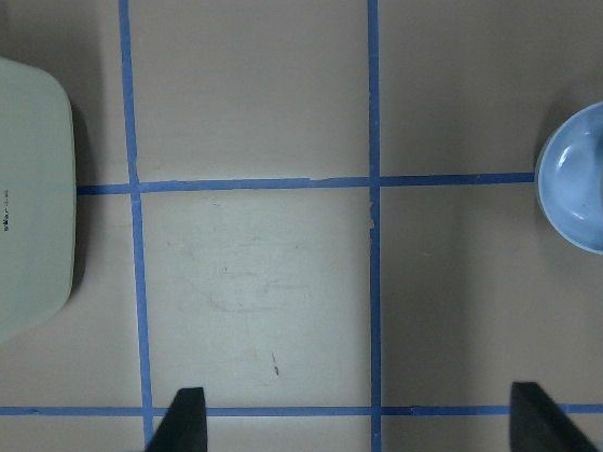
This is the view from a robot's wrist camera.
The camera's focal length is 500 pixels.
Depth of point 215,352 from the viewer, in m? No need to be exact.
0.53 m.
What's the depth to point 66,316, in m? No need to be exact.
0.54 m.
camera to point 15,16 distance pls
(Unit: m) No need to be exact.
0.50 m.
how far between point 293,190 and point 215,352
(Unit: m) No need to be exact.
0.19 m.
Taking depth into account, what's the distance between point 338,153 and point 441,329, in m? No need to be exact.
0.21 m.
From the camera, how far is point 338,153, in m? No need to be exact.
0.49 m.
